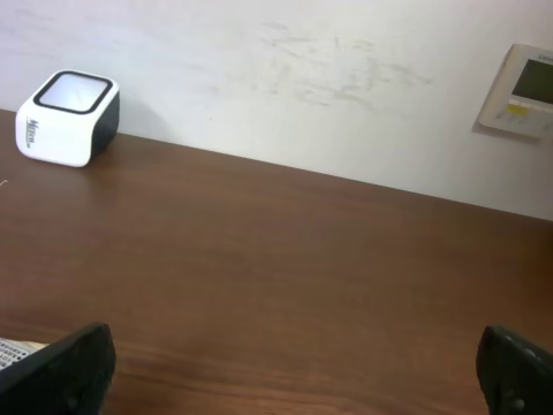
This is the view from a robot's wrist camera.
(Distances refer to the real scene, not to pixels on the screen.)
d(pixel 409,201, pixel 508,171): 192 millimetres.
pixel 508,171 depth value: 635 millimetres.
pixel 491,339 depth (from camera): 87 millimetres.
